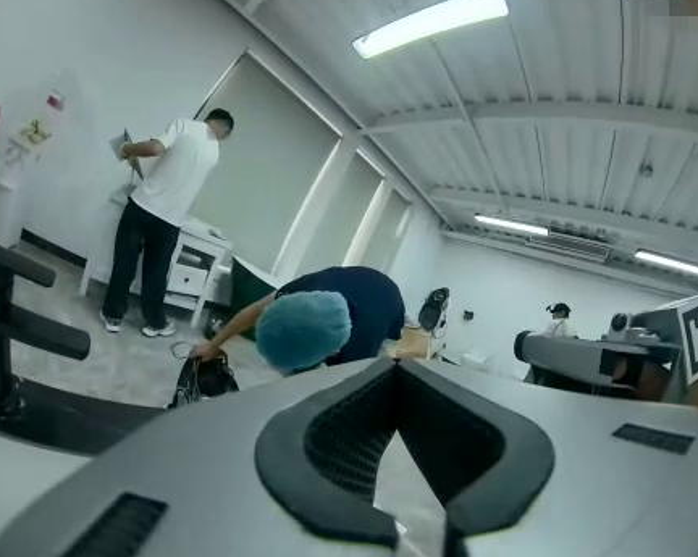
Along the camera's viewing axis, the spot at pixel column 332, row 46 is 1.89 meters out.
Between the spot at pixel column 336, row 58 and the spot at pixel column 302, row 144, the nearer to the camera turns out to be the spot at pixel column 336, row 58.
Of the spot at pixel column 225, row 41 and the spot at pixel column 525, row 173, the lower depth value goes to the spot at pixel column 225, row 41.
